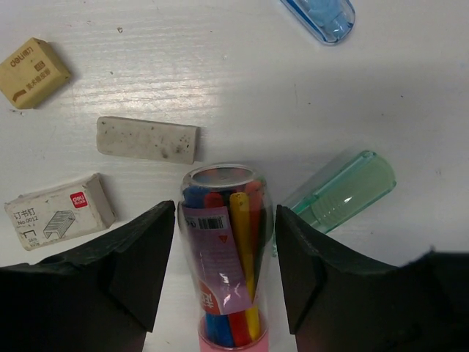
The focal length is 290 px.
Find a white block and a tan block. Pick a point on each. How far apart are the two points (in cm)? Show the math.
White block: pixel (70, 210), depth ≈ 16.0 cm
Tan block: pixel (33, 72), depth ≈ 14.6 cm
Gap across the image ≈ 7.3 cm
Depth gap = 16.0 − 14.6 = 1.4 cm
Straight-line distance = √(gap across the image² + depth gap²) = √(7.3² + 1.4²) = 7.4 cm
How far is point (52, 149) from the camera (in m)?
0.168
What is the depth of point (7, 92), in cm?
14.9
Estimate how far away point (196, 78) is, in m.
0.157
